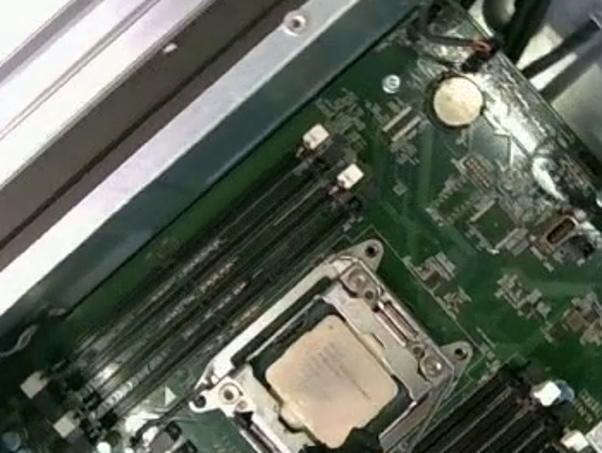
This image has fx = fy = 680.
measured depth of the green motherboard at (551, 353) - 0.286 metres
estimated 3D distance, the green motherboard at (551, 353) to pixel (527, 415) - 0.027 metres
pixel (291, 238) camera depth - 0.283 metres
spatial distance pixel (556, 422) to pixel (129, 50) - 0.242 metres
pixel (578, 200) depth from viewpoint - 0.286 metres
